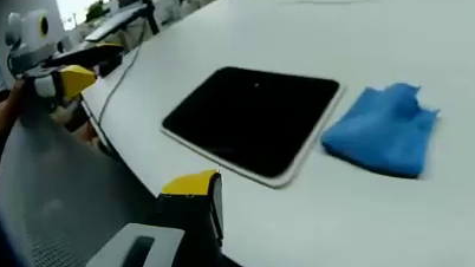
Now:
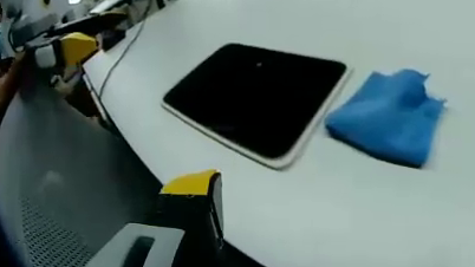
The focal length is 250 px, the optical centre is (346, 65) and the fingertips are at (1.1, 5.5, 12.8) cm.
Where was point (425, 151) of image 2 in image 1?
[421, 162]
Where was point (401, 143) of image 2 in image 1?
[395, 156]
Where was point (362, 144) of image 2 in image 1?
[358, 160]
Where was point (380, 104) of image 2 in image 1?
[374, 119]
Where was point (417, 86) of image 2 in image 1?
[409, 99]
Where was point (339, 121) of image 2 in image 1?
[335, 137]
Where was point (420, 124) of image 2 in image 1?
[412, 136]
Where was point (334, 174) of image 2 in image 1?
[333, 189]
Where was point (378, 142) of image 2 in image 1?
[374, 156]
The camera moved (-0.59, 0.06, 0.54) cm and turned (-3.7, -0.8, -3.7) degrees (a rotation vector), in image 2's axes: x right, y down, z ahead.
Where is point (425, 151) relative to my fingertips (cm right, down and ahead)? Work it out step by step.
In image 1: (421, 162)
Lens distortion: too large to triangulate
Depth ≈ 19.1 cm
Right of the camera ≈ 6.6 cm
Down from the camera ≈ 7.1 cm
Offset = (right, down, depth) − fingertips = (6.6, 7.1, 19.1) − (1.1, 5.5, 12.8) = (5.5, 1.6, 6.3) cm
Between the fingers? no
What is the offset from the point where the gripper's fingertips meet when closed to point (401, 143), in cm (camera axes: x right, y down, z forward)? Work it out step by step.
In image 1: (395, 156)
Lens distortion: small
Without the rotation = (395, 156) rotated by (3.7, 0.8, 3.7) degrees = (392, 141)
Shift in x = 392 − 401 = -9 px, too small to triangulate
Depth ≈ 19.8 cm
Right of the camera ≈ 4.6 cm
Down from the camera ≈ 6.5 cm
Offset = (right, down, depth) − fingertips = (4.6, 6.5, 19.8) − (1.1, 5.5, 12.8) = (3.5, 1.0, 7.0) cm
Between the fingers? no
